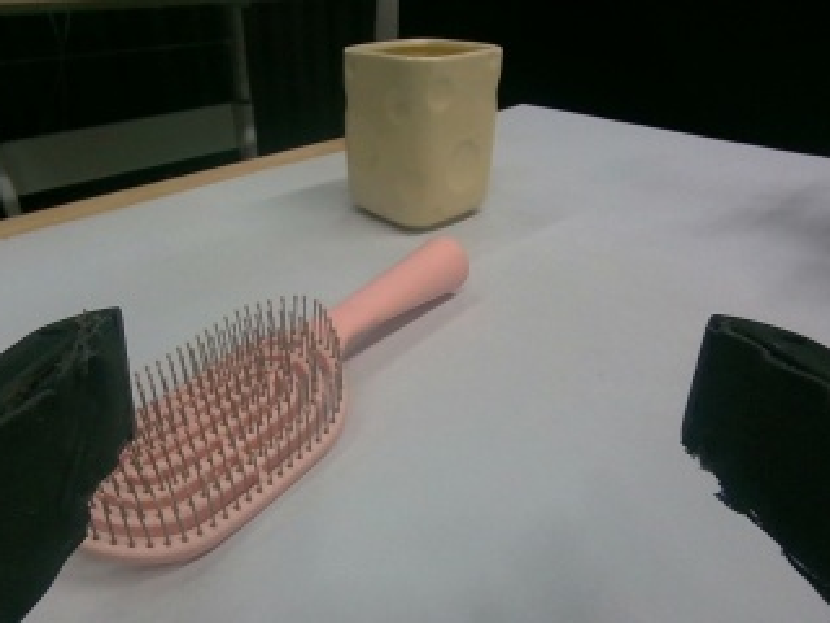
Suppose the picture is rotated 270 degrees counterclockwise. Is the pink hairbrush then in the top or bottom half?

Top

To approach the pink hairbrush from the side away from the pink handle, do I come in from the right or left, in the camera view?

Left

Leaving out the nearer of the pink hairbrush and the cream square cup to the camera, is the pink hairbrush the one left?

No

